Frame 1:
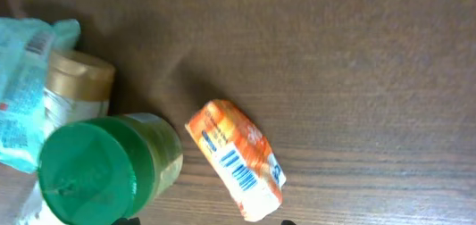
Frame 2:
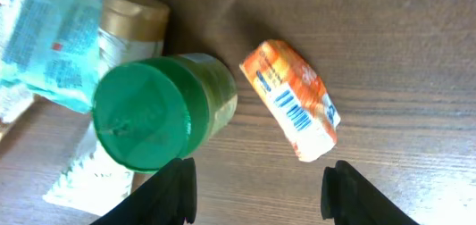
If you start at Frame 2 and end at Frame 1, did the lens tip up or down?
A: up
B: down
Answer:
A
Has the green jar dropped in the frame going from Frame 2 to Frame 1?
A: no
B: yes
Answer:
B
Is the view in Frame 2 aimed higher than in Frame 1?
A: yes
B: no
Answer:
B
